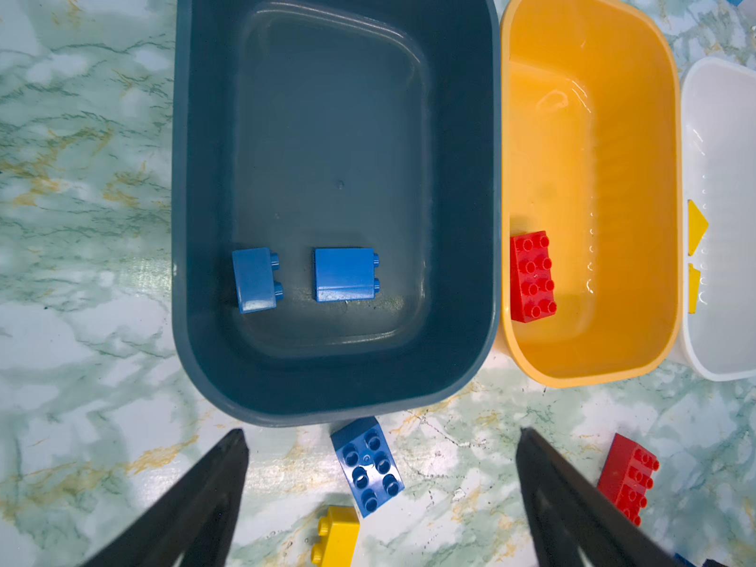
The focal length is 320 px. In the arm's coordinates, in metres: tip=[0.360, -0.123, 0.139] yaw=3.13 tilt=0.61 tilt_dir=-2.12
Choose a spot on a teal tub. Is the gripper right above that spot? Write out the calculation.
Teal tub: pixel (333, 122)
Going straight down, the gripper lands at: (312, 356)
Gap right in the picture ≈ 0.014 m
Gap up in the picture ≈ 0.148 m
Picture right, in the arm's axes = (cos(yaw), sin(yaw)) = (cos(3.13), sin(3.13)) = (-1.000, 0.012)
Picture up, in the arm's axes = (-sin(yaw), cos(yaw)) = (-0.012, -1.000)
Move = gap right * picture right + gap up * picture up = 0.014 * (-1.000, 0.012) + 0.148 * (-0.012, -1.000) = (-0.016, -0.148) m
Target = tip + move = (0.360, -0.123) + (-0.016, -0.148) = (0.344, -0.271) m
Length of the move = sqrt((-0.016)^2 + (-0.148)^2) = 0.149 m
Lined up (within 0.02 m)? 0.149 >= 0.02, so no
